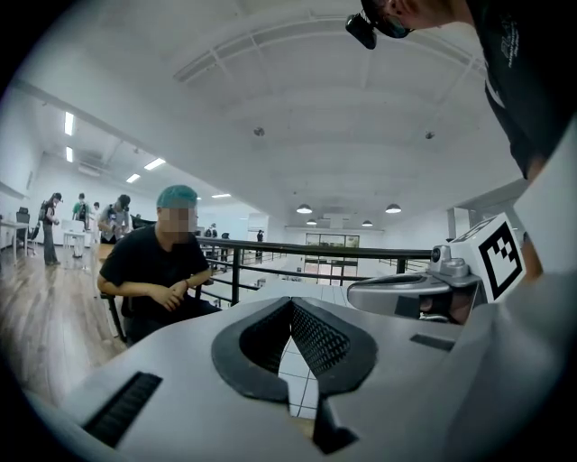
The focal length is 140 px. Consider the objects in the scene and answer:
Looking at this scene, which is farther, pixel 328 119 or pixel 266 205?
pixel 266 205

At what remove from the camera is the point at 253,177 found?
386.5 cm

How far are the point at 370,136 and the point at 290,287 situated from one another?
3782 millimetres

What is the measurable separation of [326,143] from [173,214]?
3699mm

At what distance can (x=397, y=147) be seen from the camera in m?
2.71

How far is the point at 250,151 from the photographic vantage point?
3363mm

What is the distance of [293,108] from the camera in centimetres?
220.8

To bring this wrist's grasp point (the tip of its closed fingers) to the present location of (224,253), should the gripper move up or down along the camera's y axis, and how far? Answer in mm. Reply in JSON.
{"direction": "down", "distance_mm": 586}

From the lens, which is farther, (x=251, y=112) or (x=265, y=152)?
(x=265, y=152)

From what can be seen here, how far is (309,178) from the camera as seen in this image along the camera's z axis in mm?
4672

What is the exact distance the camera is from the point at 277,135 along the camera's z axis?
2.95 meters

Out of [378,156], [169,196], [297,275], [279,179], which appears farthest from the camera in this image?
[279,179]

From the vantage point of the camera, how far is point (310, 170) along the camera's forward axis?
4241 mm

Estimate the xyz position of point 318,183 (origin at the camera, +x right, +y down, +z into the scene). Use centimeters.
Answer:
(113.2, -176.5, 495.2)

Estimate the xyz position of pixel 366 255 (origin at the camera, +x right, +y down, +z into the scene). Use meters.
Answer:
(0.579, 0.192, 0.929)

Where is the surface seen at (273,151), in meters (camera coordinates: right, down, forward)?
(-0.425, -2.214, 3.493)

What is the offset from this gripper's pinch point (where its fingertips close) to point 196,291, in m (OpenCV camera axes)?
(-0.669, 0.386, 0.716)

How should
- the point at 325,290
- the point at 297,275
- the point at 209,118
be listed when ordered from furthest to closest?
1. the point at 209,118
2. the point at 297,275
3. the point at 325,290

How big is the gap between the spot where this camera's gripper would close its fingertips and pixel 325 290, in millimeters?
761

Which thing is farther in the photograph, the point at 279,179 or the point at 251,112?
the point at 279,179

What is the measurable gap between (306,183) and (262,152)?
209.5cm

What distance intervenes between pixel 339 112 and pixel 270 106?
54.97 inches

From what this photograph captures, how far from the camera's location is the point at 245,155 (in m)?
3.26

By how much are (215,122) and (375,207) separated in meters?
6.80

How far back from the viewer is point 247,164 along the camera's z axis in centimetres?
343.9

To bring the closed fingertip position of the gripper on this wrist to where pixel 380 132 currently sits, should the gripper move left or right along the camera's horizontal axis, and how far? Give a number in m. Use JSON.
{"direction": "right", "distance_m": 2.164}

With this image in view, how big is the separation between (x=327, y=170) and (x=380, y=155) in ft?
5.42
